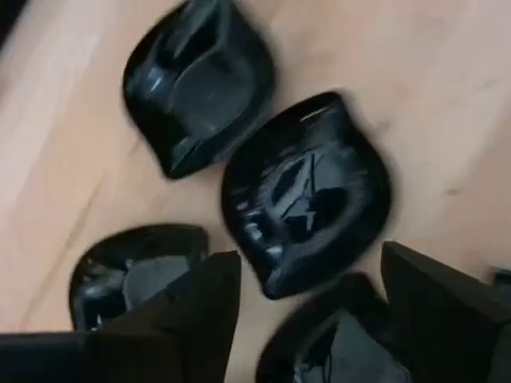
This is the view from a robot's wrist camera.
The dark glossy dish at x=308, y=185 lies roughly 67 millimetres from the fingertips.
